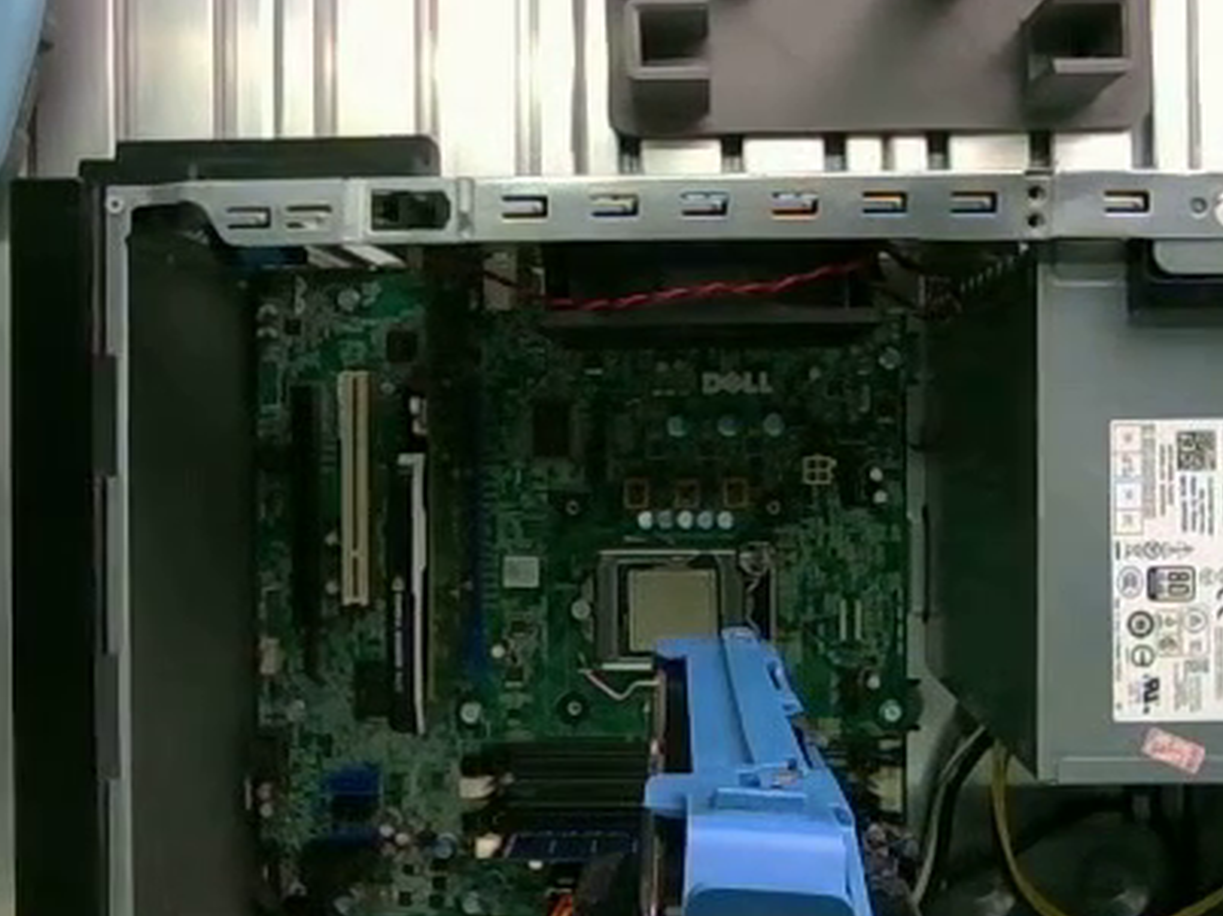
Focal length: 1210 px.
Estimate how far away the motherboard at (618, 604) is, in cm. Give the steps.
Physical size ≈ 24.2 cm
Edges: (261, 602), (909, 606)
Size in pixels = sqrt((909 - 261)^2 + (606 - 602)^2) = 648 px
Depth = focal length * physical size / size in pixels = 1210 * 24.2 / 648 = 45.2 cm
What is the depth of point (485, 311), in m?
0.449
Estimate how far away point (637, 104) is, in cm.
45.4
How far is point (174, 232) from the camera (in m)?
0.317
